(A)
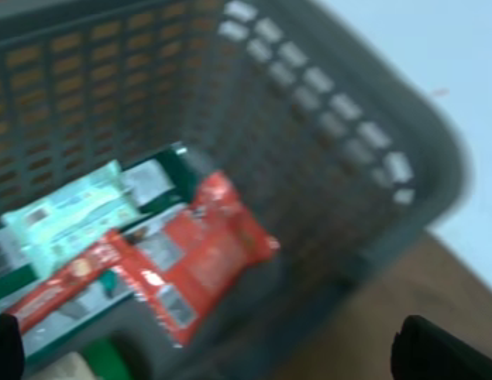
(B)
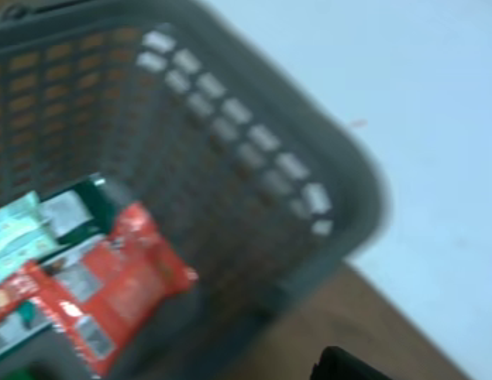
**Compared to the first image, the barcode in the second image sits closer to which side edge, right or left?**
Left

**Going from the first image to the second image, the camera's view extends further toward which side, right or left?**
Right

